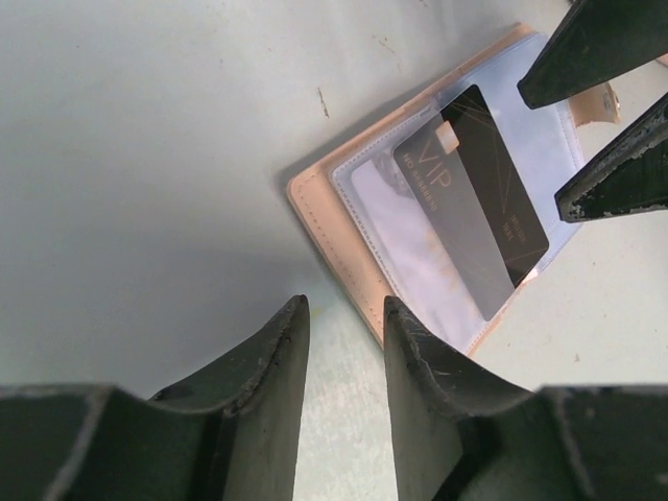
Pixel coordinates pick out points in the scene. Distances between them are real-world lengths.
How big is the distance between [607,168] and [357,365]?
0.10 meters

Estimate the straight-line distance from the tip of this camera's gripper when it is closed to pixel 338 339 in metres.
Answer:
0.02

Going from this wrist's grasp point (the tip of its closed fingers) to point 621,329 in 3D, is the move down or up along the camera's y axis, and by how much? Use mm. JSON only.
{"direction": "down", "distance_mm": 30}

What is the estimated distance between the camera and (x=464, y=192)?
0.18 m

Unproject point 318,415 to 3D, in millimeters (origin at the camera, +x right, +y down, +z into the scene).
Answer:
(-5, 58, 158)

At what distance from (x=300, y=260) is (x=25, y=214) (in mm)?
78

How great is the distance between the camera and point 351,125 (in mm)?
165

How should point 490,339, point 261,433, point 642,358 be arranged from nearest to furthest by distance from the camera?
point 261,433, point 490,339, point 642,358

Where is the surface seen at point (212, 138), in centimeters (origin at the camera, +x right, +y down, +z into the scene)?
(-3.7, -3.5, 13.9)

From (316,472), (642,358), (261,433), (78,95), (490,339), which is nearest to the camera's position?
(261,433)

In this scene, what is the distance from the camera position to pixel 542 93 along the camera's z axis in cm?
17.4

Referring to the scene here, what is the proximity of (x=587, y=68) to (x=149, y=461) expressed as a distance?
0.19 meters

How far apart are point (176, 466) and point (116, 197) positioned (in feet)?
0.32

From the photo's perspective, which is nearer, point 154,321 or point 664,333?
point 154,321

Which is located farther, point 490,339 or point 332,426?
point 490,339

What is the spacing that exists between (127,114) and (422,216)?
0.342 feet

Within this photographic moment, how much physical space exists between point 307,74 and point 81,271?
0.10 meters

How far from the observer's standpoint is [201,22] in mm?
137

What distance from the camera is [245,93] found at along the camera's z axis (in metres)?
0.14

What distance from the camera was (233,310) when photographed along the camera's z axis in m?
0.14

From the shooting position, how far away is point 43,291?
11.7 centimetres

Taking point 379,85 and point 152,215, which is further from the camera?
point 379,85

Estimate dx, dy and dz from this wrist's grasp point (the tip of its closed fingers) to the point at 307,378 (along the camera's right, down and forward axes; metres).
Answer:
(-0.013, 0.026, 0.006)

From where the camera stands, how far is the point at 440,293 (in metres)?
0.18

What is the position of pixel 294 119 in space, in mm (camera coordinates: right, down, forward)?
(-13, -45, 154)

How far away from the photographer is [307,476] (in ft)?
0.51

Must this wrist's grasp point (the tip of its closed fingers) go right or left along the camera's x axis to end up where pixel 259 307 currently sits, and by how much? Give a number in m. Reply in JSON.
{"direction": "left", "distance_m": 0.028}
